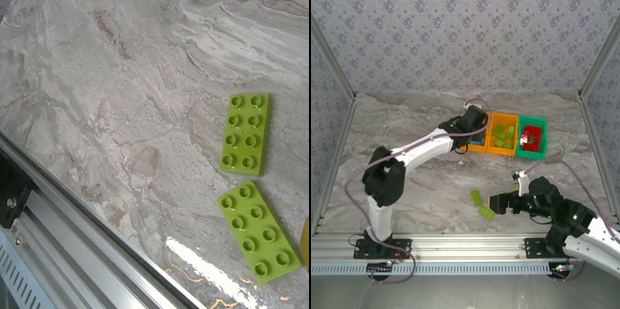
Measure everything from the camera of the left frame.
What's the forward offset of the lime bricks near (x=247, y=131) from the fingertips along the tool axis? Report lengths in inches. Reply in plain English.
The lime bricks near (x=247, y=131) lies ahead of the gripper tips, along the gripper axis, by 5.8 in.
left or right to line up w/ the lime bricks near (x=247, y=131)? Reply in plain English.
For alignment with the lime bricks near (x=247, y=131), the direction of travel is right.
